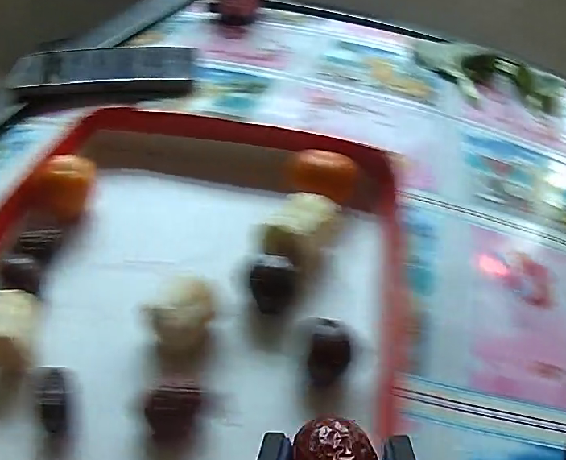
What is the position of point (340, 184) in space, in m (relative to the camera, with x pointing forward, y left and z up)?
(0.274, -0.031, 0.025)

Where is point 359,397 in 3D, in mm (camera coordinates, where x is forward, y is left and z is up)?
(197, -32, -70)

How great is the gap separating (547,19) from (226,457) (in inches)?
52.08

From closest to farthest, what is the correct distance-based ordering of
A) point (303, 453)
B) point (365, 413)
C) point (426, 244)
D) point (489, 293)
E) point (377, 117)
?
point (303, 453) → point (365, 413) → point (489, 293) → point (426, 244) → point (377, 117)

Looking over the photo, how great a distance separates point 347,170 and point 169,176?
4.24 inches

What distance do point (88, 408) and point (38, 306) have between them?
0.064 m

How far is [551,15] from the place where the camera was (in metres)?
1.081

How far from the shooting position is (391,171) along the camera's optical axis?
28.8 cm

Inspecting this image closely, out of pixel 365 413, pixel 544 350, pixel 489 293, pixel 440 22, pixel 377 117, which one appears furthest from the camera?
pixel 440 22

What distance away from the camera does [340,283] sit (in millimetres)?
247

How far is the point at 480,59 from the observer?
50.9 centimetres

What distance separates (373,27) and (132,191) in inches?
17.33

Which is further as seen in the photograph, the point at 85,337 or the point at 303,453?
the point at 85,337

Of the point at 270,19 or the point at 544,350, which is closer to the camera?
the point at 544,350

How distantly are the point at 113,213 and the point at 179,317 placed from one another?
108 millimetres

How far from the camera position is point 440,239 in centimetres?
28.8

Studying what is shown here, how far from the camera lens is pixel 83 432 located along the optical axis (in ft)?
0.565

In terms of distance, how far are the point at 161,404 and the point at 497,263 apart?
0.686 feet

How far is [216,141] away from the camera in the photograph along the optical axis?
1.018 ft

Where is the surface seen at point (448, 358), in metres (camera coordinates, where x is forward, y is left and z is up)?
(0.221, -0.079, -0.060)

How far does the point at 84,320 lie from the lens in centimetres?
21.4

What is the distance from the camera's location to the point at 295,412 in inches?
7.47

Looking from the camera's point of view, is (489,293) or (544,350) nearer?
(544,350)
